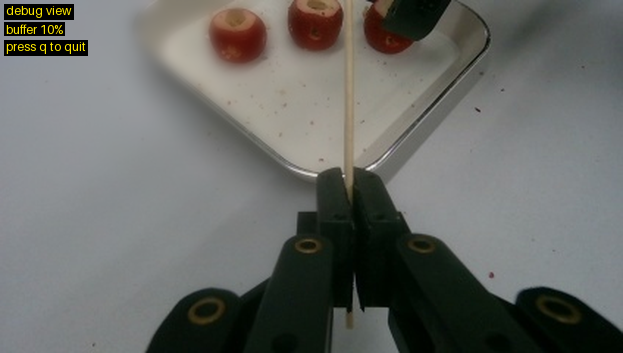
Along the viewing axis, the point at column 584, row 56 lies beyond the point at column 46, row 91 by four centimetres.
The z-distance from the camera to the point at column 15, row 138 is fourteen centimetres.
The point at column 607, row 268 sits thirteen centimetres from the camera.
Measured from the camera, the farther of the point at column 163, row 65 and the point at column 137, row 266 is the point at column 163, row 65.
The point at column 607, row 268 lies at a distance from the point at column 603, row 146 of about seven centimetres.
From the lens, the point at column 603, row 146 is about sixteen centimetres away.
